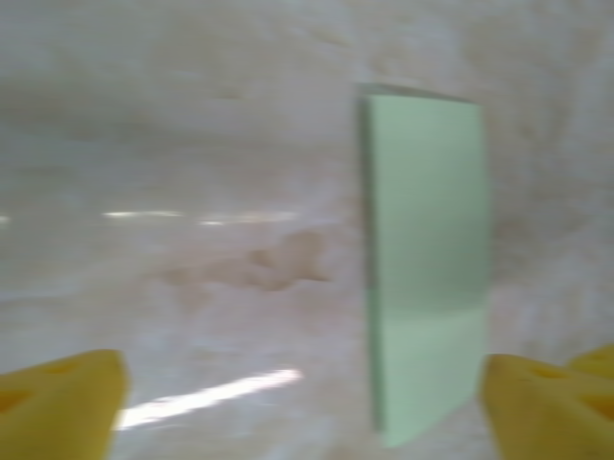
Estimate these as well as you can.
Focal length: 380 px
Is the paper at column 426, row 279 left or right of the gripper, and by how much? right 2.9 inches
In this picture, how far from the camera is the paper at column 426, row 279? 9.0 inches
